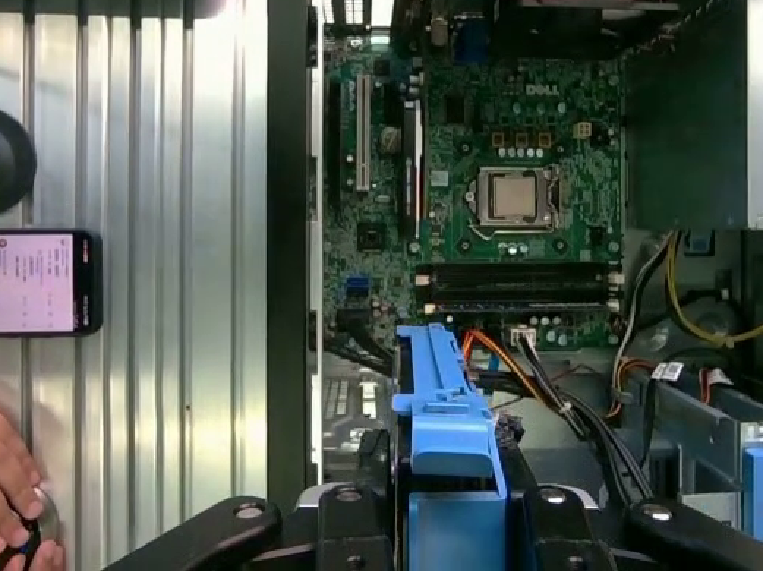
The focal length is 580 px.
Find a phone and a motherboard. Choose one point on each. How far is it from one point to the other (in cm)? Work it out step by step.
Phone: at (27, 280), depth ≈ 42.6 cm
Motherboard: at (475, 185), depth ≈ 44.3 cm
Offset across the image ≈ 34.1 cm
Depth offset = 44.3 − 42.6 = 1.7 cm
Distance = √(offset across the image² + depth offset²) = √(34.1² + 1.7²) = 34.1 cm
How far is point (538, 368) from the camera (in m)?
0.401
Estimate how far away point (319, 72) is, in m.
0.290
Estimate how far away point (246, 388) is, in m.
0.450
